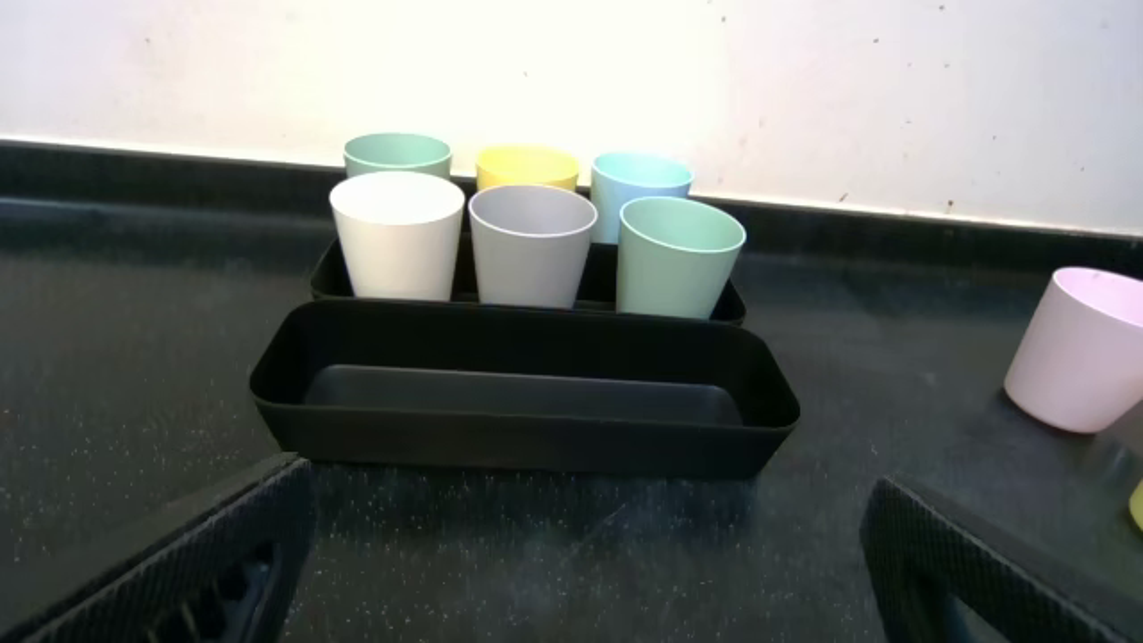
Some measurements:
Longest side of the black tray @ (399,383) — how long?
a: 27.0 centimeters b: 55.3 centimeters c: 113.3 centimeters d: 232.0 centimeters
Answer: a
